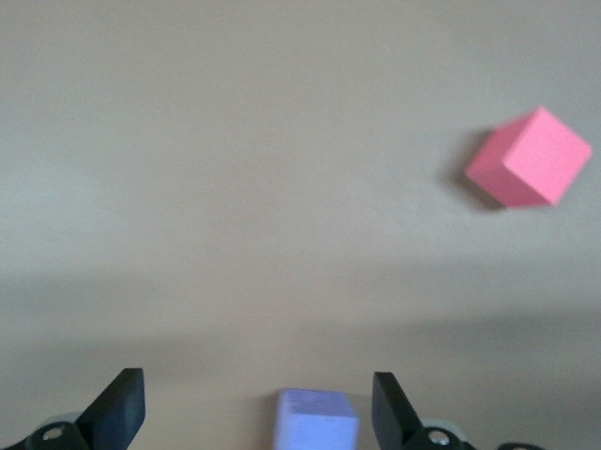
The gap from the gripper tips to the purple block at column 317, row 422 is around 6.7 inches.
The gap from the gripper tips to the pink block at column 531, row 159 is around 11.9 inches.
